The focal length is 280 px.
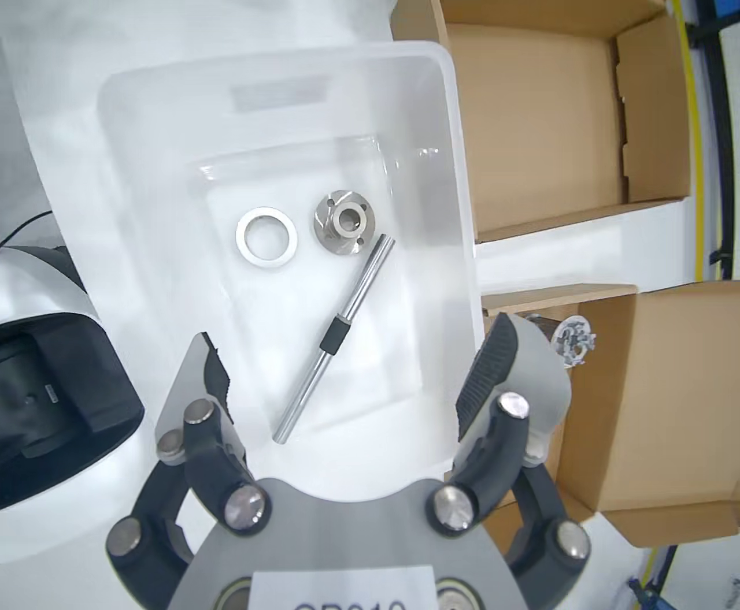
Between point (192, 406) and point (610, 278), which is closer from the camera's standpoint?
point (192, 406)

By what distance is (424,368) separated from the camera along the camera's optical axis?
1.018ft

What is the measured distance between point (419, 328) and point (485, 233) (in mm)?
125

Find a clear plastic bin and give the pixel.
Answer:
(145,133)

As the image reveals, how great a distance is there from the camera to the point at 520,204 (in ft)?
1.012

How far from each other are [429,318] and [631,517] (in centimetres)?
41.6

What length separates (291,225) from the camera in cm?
24.9

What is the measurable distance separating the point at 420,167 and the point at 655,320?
0.318 m

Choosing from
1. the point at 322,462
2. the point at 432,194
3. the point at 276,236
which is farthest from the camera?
the point at 322,462

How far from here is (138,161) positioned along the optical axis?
0.552 ft

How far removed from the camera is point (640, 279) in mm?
389

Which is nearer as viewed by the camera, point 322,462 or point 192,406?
point 192,406

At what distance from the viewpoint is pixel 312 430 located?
0.952 feet

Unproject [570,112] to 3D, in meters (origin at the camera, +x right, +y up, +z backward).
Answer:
(0.252, 0.228, -0.305)

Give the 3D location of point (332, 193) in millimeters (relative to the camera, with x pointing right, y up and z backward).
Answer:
(-25, 100, -253)

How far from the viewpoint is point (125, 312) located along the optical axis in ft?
0.746

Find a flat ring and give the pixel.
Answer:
(243,237)

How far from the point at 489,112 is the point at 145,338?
1.315ft

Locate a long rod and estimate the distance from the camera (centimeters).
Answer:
[358, 289], 27.5 centimeters

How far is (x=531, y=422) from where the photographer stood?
0.075m

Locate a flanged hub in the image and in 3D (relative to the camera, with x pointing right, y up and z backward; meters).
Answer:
(329, 233), at (-0.029, 0.064, -0.258)
